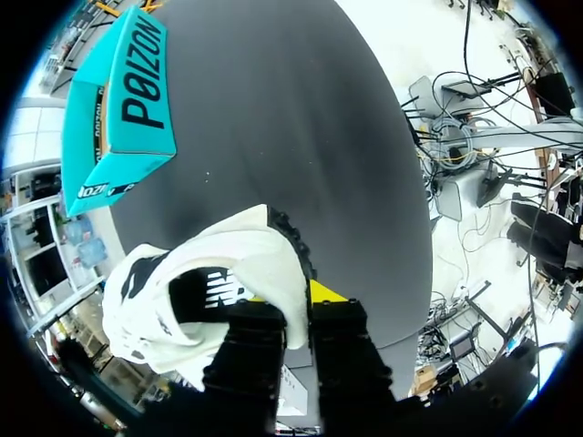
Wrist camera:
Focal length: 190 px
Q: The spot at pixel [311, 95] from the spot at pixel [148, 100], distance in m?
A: 0.284 m
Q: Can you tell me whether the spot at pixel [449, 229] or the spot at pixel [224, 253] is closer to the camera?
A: The spot at pixel [224, 253]
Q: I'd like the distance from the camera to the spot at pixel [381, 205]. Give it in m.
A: 0.296 m
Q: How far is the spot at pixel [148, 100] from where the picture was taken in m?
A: 0.213 m
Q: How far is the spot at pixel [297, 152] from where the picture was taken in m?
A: 0.286 m
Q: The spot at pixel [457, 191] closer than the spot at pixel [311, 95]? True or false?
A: False
